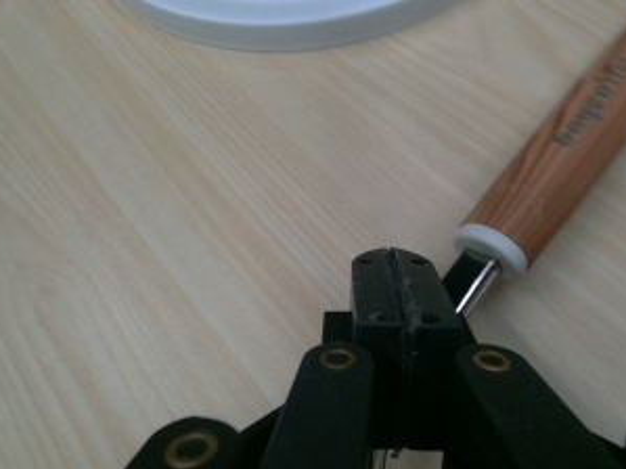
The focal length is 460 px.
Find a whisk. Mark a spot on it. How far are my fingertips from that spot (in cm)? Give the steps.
Where the fingertips would meet: pixel (378, 277), depth: about 11.2 cm
Whisk: pixel (591, 130), depth: about 12.6 cm
Forward = object depth - fingertip depth = 12.6 - 11.2 = 1.4 cm
Right of the fingertips: about 6.0 cm
Down from the fingertips: about -4.0 cm
Straight-line distance = sqrt(forward^2 + right^2 + down^2) = sqrt(1.4^2 + 6.0^2 + (-4.0)^2) = 7.3 cm
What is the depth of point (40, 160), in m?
0.161
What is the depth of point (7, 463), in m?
0.126
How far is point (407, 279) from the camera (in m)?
0.089
